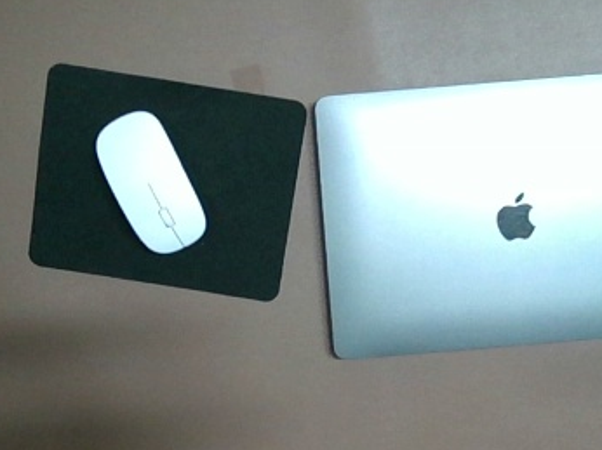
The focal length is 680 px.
Range to the shut laptop at (512, 212)? I need it in centimeters.
approx. 55 cm
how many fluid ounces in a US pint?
16 fluid ounces
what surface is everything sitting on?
A plain brownish flat surface, probably a tabletop.
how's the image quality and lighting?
It's a bit soft and grainy, with bright glare on the shiny surfaces and a darker area toward the lower left.
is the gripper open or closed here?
can't tell, no gripper in view
